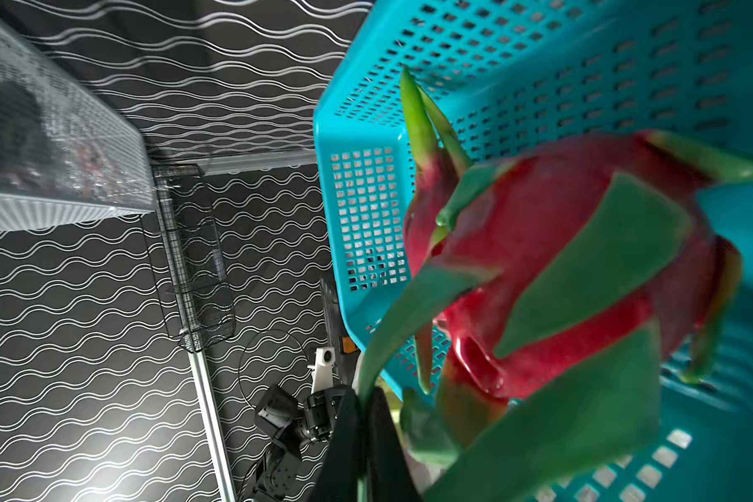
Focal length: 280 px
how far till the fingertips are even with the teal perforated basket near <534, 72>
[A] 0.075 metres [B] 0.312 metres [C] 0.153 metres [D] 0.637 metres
C
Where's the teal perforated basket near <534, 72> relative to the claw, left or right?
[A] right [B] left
A
